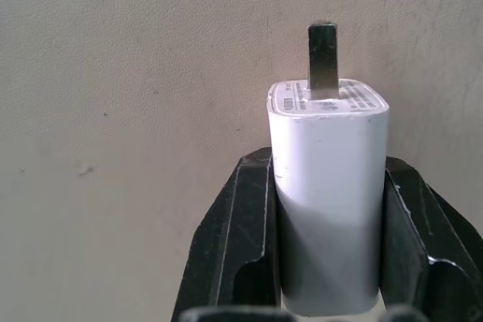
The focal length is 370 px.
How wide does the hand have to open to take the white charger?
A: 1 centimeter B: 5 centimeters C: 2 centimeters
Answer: C
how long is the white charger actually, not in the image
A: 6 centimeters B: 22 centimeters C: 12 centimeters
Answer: A
